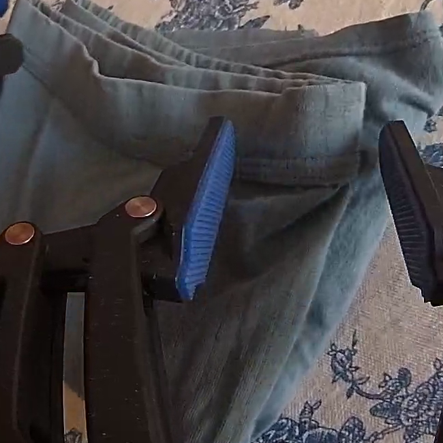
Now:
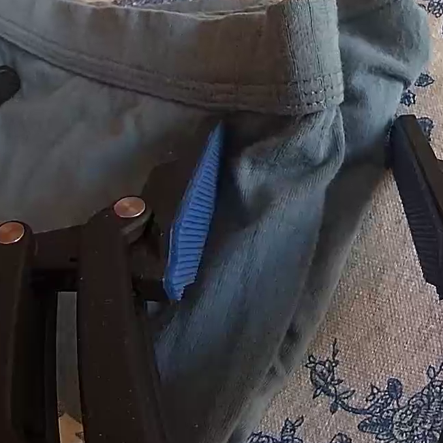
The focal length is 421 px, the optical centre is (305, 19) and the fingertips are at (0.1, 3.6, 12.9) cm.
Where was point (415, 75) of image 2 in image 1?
[438, 106]
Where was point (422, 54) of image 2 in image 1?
out of view
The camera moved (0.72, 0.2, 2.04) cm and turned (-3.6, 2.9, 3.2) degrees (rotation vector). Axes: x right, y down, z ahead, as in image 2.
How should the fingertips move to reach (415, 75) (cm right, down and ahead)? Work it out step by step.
Match in image 1: (438, 106)
Lens distortion: small
With the camera's turn undone = (438, 106) rotated by (3.6, -2.9, -3.2) degrees = (417, 71)
Parallax in y = 71 - 75 = -4 px, too small to triangulate
Depth ≈ 12.7 cm
Right of the camera = (x - centre x) · depth / focal length = (415 - 305) · 12.7 / 421 = 3.3 cm
Down from the camera = (y - centre y) · depth / focal length = (75 - 19) · 12.7 / 421 = 1.7 cm
From the fingertips = (right, down, depth) - fingertips = (3.3, 1.7, 12.7) - (0.1, 3.6, 12.9) = (3.2, -1.9, -0.2) cm
Would closing now pinch that exact spot? no
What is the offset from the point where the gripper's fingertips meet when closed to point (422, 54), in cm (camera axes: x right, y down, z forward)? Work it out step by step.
Match in image 1: out of view, so can't triangulate
Depth ≈ 12.9 cm
Right of the camera = (x - centre x) · depth / focal length = (422 - 305) · 12.9 / 421 = 3.6 cm
Down from the camera = (y - centre y) · depth / focal length = (54 - 19) · 12.9 / 421 = 1.1 cm
From the fingertips = (right, down, depth) - fingertips = (3.6, 1.1, 12.9) - (0.1, 3.6, 12.9) = (3.5, -2.5, 0.0) cm
Would closing now pinch that exact spot? no
